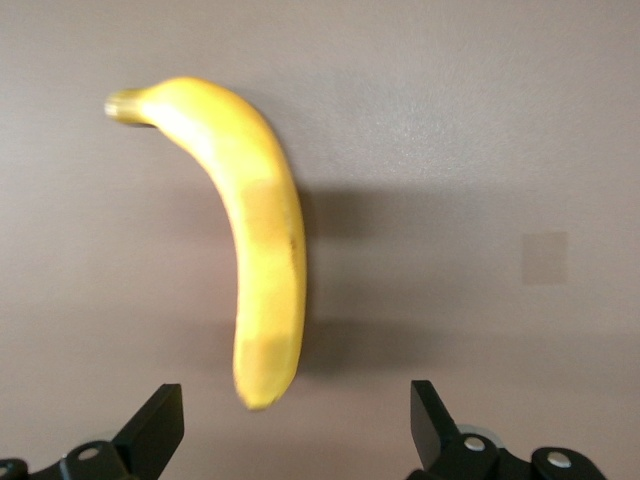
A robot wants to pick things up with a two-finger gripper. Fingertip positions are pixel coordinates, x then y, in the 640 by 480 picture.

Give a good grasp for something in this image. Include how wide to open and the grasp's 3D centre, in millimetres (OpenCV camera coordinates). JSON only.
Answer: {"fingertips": [[226, 229], [320, 179]], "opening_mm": 59, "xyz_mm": [-28, -21, 212]}

